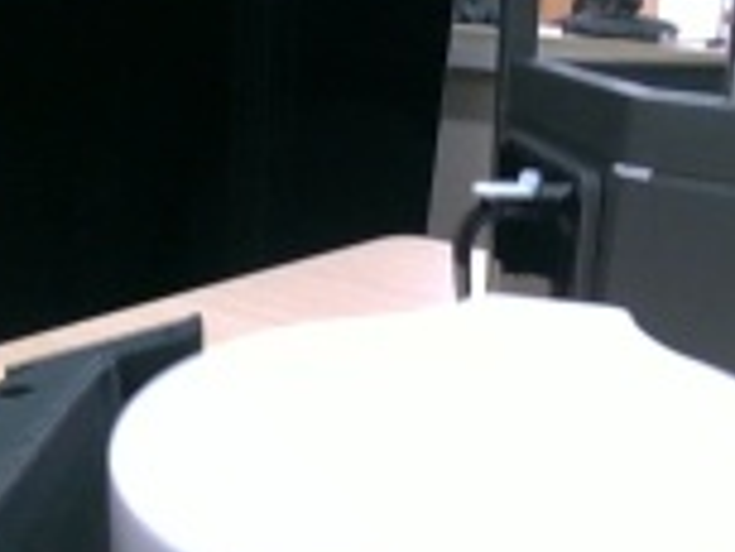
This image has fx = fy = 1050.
1. Find the difference in distance from the camera, the point at column 285, row 60 versus the point at column 12, row 16.
A) 0.32 meters B) 0.46 meters
A) 0.32 meters
2. How far does the camera sit from the point at column 348, row 232?
A) 1.72 meters B) 0.83 meters C) 3.59 meters
A) 1.72 meters
3. Check: the point at column 218, row 93 nearer than 2.9 meters to camera?
A) Yes B) No
A) Yes
4. Tell me the distance from the camera to the point at column 314, row 60.
A) 3.65 meters B) 2.49 meters C) 1.70 meters
C) 1.70 meters
5. I need the actual distance from the point at column 348, row 232 to the point at column 12, row 16, not the on-screen one.
A) 5.97 meters B) 1.29 meters C) 2.78 meters D) 0.60 meters
D) 0.60 meters
6. How much distance lies between the point at column 314, row 60 and the point at column 218, row 93, point to point?
A) 0.07 meters B) 0.17 meters C) 0.04 meters D) 0.11 meters
B) 0.17 meters
7. If I'm looking through this camera, how far away is the point at column 353, row 112?
A) 0.88 meters B) 1.69 meters C) 3.24 meters
B) 1.69 meters
